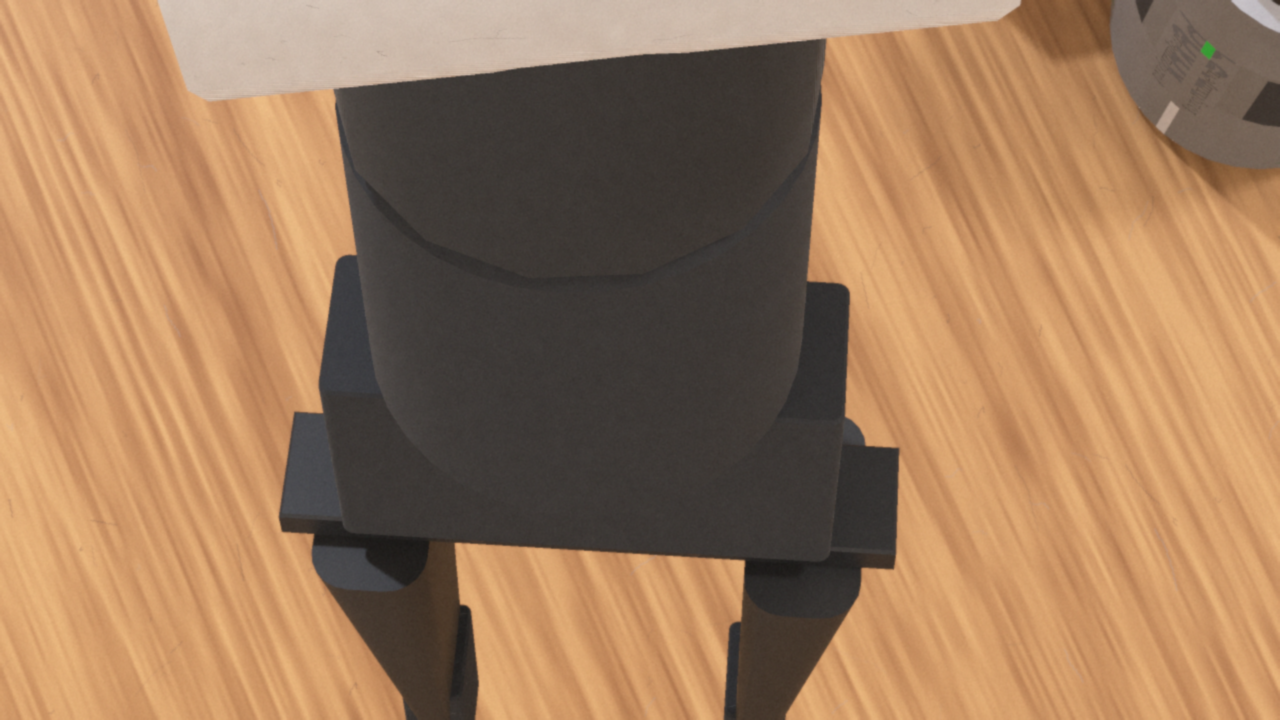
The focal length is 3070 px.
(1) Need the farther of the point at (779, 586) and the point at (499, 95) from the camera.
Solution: The point at (779, 586).
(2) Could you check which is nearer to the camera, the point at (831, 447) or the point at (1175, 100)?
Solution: The point at (831, 447).
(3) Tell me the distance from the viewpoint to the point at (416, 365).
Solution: 41cm.
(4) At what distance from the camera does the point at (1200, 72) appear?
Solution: 72cm.
